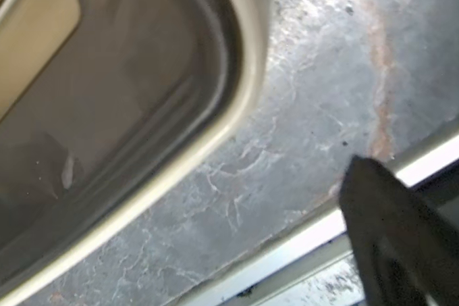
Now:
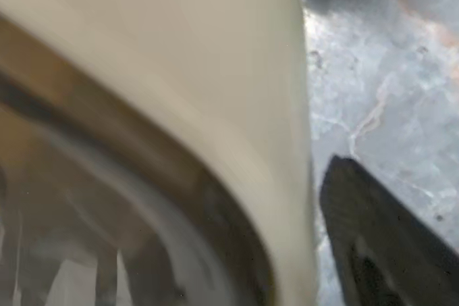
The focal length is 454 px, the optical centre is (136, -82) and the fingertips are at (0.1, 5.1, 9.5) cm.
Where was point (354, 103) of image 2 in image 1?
[298, 44]
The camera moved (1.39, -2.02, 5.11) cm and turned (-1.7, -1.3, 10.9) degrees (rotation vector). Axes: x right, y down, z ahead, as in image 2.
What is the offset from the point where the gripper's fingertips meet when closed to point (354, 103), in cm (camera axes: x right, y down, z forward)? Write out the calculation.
In image 1: (298, 44)
Lens distortion: small
Corrected for the turn = (298, 44) rotated by (1.7, 1.3, -10.9) degrees = (328, -3)
Disparity in y = -3 − 103 = -106 px
Pixels from centre = -3 − (-82) = 79 px
Depth = (focal length × move down − pixels from centre × move ahead) / disparity = (454 × (-2.02) − 79 × 5.11) / (-106) = (-917.08 − 403.69) / (-106) = -1320.77 / (-106) = 12.5 cm
Right of the camera ≈ 6.0 cm
Down from the camera ≈ 4.7 cm
Offset = (right, down, depth) − fingertips = (6.0, 4.7, 12.5) − (0.1, 5.1, 9.5) = (5.9, -0.4, 3.0) cm
Between the fingers? no
